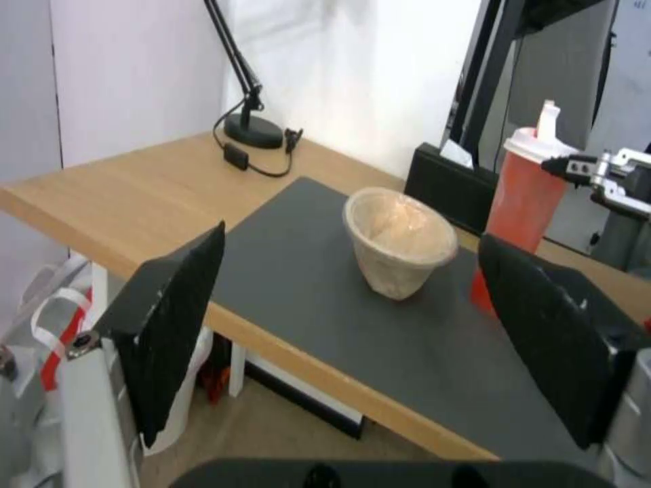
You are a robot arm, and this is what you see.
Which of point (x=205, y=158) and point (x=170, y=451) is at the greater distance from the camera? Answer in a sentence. For point (x=205, y=158) versus point (x=170, y=451), the deeper object is point (x=170, y=451).
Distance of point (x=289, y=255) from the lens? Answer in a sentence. The depth of point (x=289, y=255) is 0.462 m.
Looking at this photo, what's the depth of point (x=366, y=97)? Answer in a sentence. From the viewpoint of this photo, point (x=366, y=97) is 0.895 m away.
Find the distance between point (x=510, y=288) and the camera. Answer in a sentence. Relative to the camera, point (x=510, y=288) sits at a depth of 0.109 m.
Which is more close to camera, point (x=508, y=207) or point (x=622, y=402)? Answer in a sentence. Out of point (x=508, y=207) and point (x=622, y=402), closest to the camera is point (x=622, y=402).
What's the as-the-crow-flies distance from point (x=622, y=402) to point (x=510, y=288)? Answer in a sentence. Taking depth into account, point (x=622, y=402) and point (x=510, y=288) are 0.037 m apart.
